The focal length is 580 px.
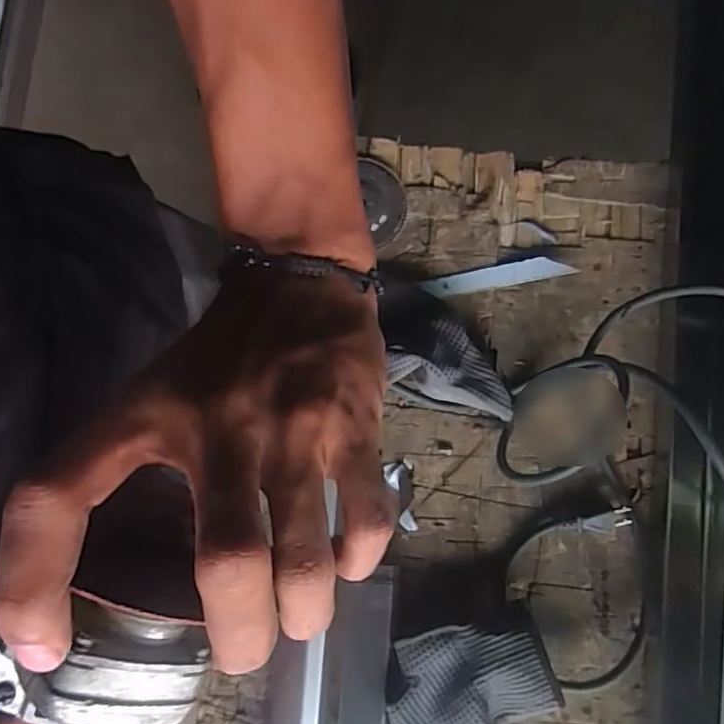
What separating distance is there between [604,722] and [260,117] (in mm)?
533

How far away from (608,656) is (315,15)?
0.526 m

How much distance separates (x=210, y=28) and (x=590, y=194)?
461 mm

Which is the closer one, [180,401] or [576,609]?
[180,401]

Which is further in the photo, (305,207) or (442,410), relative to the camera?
(442,410)

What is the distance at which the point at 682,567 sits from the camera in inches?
19.60

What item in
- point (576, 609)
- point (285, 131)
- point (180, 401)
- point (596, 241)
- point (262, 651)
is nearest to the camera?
point (262, 651)

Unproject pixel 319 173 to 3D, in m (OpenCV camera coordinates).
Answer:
(-0.016, -0.071, 0.221)

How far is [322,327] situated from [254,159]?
6.9cm

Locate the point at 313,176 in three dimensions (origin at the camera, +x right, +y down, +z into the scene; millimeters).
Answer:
(-18, -70, 221)

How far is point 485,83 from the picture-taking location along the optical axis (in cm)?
149.6

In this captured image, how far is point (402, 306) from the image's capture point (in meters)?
0.522

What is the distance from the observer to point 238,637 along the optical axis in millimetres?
157

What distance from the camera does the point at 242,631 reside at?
0.157 meters

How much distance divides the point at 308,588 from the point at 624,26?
1.593 metres

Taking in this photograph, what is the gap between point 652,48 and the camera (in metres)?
1.363

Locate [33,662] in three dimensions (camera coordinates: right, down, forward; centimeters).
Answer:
(-8.6, 7.9, 15.5)

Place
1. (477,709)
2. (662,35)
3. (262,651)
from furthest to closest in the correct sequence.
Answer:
1. (662,35)
2. (477,709)
3. (262,651)

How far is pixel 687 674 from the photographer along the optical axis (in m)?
0.480

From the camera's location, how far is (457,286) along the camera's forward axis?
549 mm

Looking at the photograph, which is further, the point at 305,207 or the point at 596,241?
the point at 596,241

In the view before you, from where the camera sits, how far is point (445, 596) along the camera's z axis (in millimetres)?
506

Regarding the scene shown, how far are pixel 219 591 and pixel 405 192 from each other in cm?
47.8
